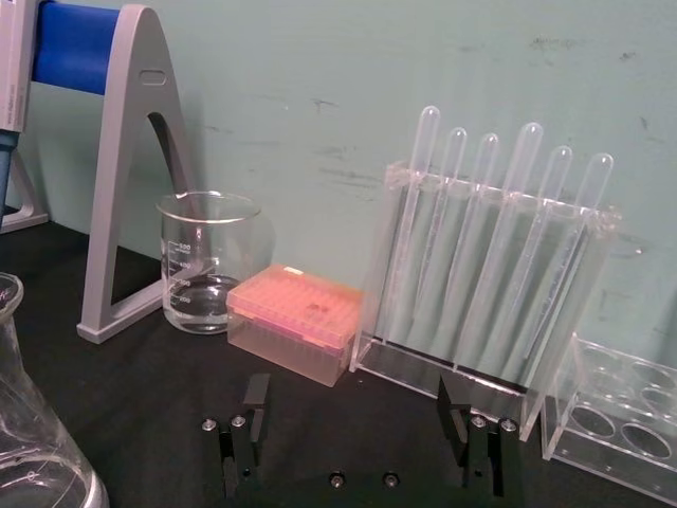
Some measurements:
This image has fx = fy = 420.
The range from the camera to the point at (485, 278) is 36.5 centimetres.
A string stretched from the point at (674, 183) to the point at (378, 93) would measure 23.3 centimetres.
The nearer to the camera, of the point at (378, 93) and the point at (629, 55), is the point at (629, 55).
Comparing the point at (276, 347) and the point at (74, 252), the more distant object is the point at (74, 252).
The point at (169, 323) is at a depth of 40.8 centimetres.
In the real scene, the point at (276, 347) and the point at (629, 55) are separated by 34.6 centimetres, point to point.
